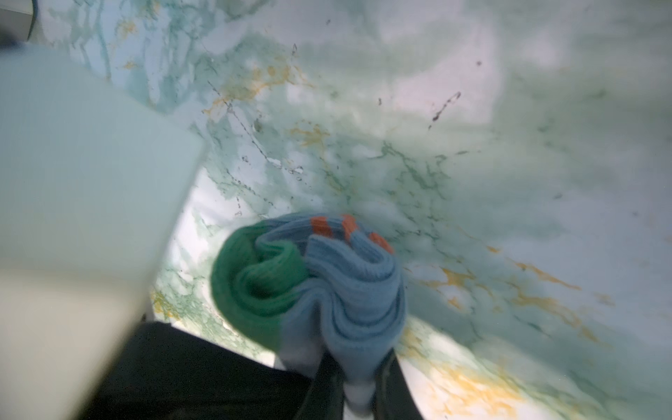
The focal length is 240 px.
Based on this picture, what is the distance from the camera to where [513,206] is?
0.08 metres

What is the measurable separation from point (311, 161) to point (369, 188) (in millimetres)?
34

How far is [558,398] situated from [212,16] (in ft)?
0.76

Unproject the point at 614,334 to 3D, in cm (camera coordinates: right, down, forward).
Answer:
(8.5, 4.0, 7.6)

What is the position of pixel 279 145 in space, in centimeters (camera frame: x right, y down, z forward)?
(-4.0, -3.0, 12.6)

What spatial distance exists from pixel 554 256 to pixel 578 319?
0.072 ft

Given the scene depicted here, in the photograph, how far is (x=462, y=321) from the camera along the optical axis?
9.9 cm

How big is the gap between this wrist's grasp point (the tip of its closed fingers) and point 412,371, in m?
0.04

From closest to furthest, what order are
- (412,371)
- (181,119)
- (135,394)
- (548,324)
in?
(135,394) → (548,324) → (412,371) → (181,119)

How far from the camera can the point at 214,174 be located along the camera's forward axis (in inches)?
6.20

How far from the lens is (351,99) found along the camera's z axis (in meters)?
0.10

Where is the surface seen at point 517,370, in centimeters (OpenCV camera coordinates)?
(6.4, 6.2, 9.3)

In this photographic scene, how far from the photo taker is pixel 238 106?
135 millimetres

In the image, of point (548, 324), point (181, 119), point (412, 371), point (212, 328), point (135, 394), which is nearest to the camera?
point (135, 394)

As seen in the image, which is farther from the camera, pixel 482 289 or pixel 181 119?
pixel 181 119

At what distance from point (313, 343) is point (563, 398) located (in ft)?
0.31

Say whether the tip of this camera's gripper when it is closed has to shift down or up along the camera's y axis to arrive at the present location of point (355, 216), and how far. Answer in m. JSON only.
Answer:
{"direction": "up", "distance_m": 0.045}

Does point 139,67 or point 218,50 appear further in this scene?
point 139,67

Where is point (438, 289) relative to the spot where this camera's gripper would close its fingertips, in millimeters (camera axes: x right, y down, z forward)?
(37, -16, 7)

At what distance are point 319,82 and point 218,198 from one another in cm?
10.5

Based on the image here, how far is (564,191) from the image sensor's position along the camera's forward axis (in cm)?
7.5

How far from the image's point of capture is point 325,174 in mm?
116

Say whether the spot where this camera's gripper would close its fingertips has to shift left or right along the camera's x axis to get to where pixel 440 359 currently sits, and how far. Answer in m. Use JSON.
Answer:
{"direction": "right", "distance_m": 0.040}

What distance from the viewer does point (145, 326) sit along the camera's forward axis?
0.07m

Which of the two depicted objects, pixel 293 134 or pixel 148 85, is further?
pixel 148 85

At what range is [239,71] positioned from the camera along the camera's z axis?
12.9cm
